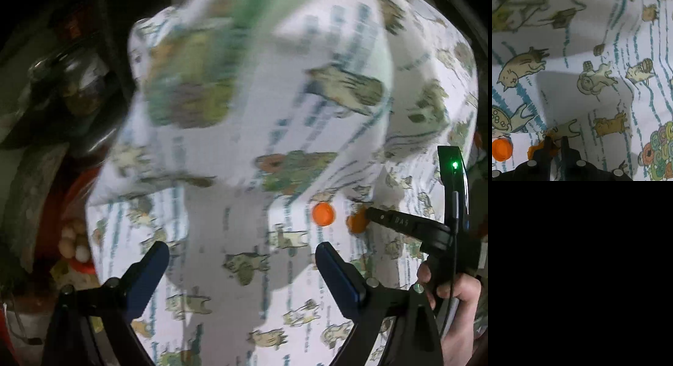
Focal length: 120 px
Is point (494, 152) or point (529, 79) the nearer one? Point (529, 79)
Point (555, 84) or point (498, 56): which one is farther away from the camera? Point (555, 84)
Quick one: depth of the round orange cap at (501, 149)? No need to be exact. 12cm
